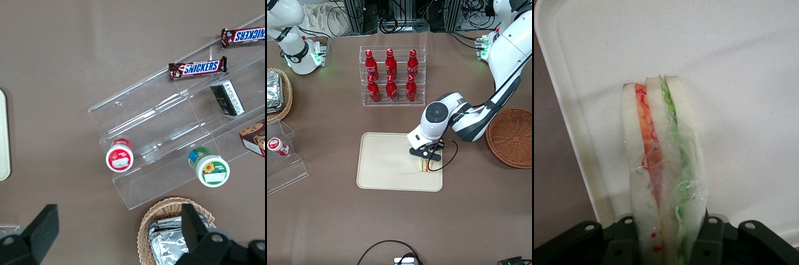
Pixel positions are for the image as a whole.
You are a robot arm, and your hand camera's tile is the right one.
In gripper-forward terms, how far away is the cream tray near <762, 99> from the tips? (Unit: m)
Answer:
It's 0.041 metres.
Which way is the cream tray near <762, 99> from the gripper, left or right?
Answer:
From what I can see, right.
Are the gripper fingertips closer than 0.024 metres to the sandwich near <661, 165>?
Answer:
no
